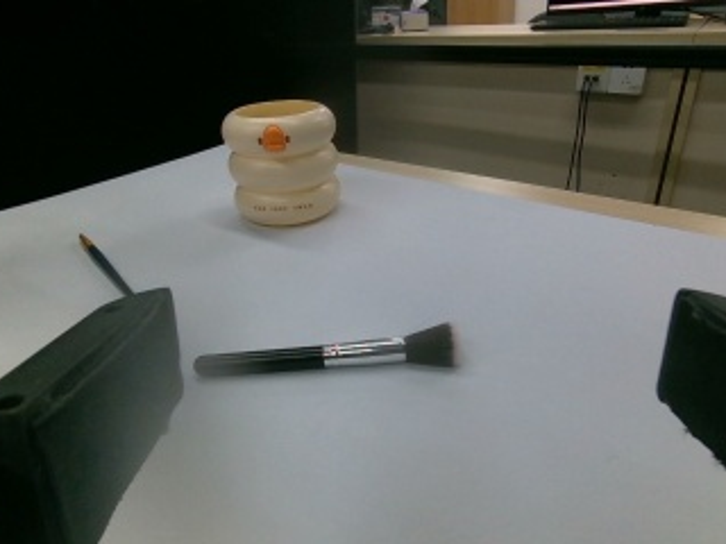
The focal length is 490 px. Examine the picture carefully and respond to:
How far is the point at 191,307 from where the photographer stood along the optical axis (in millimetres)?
346

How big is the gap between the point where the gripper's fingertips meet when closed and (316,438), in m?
0.148

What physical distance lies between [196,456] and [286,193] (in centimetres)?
26.1

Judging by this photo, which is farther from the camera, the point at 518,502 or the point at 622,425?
the point at 622,425

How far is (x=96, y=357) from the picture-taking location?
0.220 ft

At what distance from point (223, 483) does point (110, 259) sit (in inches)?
10.98

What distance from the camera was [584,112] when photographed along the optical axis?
4.578 feet

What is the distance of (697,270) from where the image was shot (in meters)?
0.343

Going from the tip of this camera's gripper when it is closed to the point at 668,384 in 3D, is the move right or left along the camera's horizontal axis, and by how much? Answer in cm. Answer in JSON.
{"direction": "right", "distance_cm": 3.9}

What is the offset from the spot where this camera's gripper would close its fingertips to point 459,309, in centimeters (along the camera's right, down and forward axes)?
(5.2, 1.8, 21.0)

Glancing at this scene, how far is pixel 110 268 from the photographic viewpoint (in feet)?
1.297

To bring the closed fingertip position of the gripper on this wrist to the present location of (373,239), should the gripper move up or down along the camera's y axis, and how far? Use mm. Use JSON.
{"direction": "up", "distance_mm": 35}

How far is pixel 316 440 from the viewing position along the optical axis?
235 mm

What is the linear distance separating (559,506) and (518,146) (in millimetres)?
1493

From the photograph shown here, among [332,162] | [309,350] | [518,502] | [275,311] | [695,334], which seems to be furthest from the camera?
[332,162]

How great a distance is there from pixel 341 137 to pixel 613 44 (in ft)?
2.596

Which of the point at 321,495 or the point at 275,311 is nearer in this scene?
the point at 321,495

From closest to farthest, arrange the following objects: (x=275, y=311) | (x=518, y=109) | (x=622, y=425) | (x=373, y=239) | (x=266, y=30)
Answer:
(x=622, y=425) → (x=275, y=311) → (x=373, y=239) → (x=266, y=30) → (x=518, y=109)

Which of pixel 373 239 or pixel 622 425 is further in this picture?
pixel 373 239

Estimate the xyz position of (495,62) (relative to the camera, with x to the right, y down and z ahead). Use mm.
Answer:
(322, -509, 1183)

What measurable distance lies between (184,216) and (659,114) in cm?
131.9

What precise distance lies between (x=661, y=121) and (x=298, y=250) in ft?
4.272

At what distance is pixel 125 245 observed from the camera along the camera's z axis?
0.446 metres

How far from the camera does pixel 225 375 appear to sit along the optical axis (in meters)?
0.280

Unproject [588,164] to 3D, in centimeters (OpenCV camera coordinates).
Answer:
(67.5, -32.3, 145.3)

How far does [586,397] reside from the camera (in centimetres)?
24.5

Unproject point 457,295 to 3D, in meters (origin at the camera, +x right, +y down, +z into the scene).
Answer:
(0.065, 0.016, 0.337)
